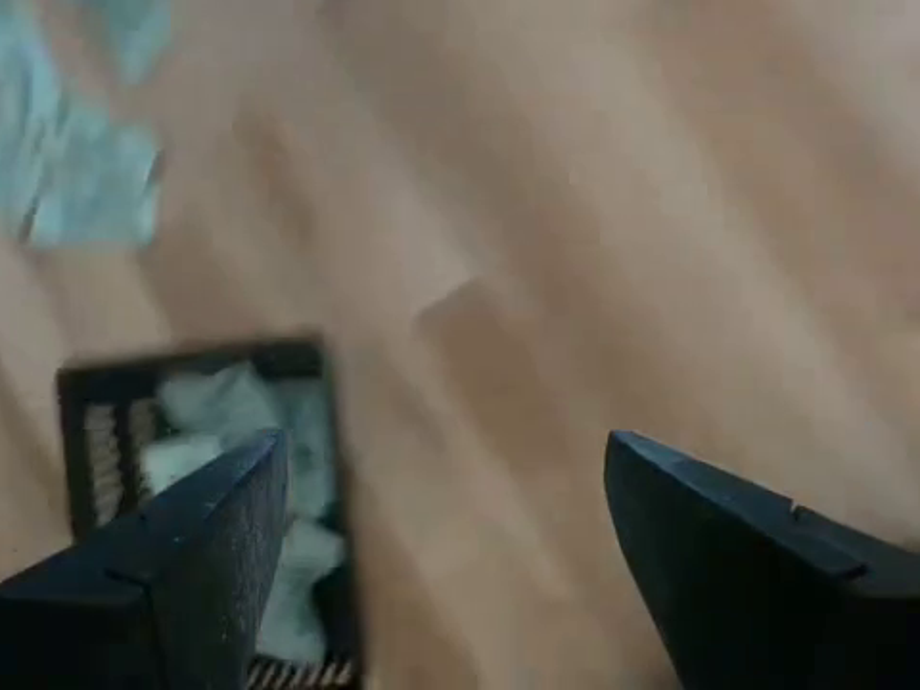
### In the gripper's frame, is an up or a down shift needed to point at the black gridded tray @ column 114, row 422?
down

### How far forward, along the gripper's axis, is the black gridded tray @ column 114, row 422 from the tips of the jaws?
7.0in

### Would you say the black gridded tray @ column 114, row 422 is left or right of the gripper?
left

